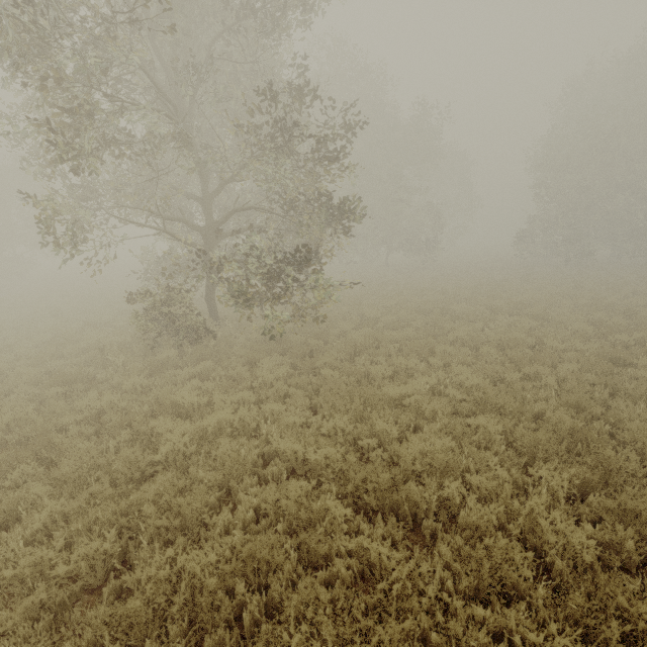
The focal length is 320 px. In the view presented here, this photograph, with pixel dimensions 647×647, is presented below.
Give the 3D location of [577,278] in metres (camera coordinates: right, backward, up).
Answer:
(17.24, -21.94, 3.05)

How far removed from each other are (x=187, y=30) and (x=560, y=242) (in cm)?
2999

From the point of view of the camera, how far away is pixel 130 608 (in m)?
3.18

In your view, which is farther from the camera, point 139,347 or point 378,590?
point 139,347

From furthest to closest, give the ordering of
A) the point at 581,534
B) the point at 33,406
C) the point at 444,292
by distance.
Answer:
the point at 444,292 > the point at 33,406 > the point at 581,534

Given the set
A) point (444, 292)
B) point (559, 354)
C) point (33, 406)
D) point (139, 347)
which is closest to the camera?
point (33, 406)

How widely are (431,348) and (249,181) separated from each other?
20.3 m

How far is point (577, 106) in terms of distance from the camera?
3038cm

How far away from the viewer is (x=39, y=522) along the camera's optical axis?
4496 mm

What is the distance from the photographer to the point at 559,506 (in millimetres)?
4691

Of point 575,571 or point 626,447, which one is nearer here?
point 575,571

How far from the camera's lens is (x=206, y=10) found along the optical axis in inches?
469

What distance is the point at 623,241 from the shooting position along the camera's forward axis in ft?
89.5

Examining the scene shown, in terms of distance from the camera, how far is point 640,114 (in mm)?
25281

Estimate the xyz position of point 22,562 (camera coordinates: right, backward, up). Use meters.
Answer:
(-3.47, -3.73, -2.76)

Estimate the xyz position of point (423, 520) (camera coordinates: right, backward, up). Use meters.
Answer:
(1.46, -4.74, -2.88)

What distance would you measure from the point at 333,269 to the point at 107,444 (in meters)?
26.7

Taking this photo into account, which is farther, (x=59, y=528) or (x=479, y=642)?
(x=59, y=528)

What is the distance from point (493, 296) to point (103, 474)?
57.3 ft

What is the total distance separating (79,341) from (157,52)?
10.9 metres

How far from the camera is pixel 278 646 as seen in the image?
3.14 meters

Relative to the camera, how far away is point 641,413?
253 inches
